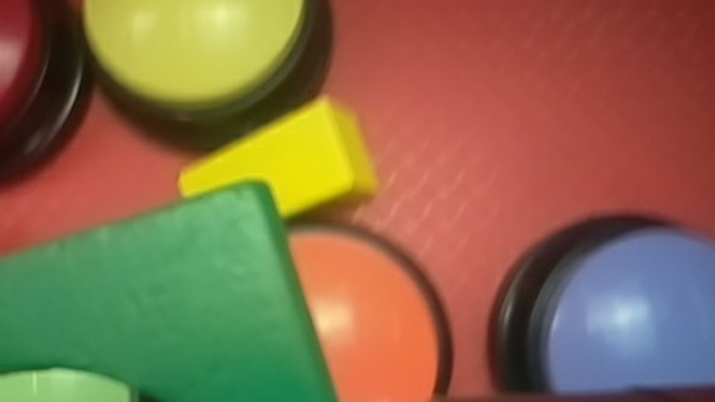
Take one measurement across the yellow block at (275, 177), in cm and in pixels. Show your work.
Physical span ~ 2.9 cm
Edge pixels: (258, 130), (290, 214)
Span in pixels = sqrt((290 - 258)**2 + (214 - 130)**2) = 90 px
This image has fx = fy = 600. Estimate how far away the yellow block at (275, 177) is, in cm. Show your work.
Distance = focal length * physical span / span in pixels = 600 * 2.9 / 90 = 19.3 cm
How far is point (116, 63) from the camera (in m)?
0.182
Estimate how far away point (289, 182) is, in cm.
18.8
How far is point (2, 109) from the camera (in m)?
0.190
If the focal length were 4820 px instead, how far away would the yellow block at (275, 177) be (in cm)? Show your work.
Distance = focal length * physical span / span in pixels = 4820 * 2.9 / 90 = 155.3 cm
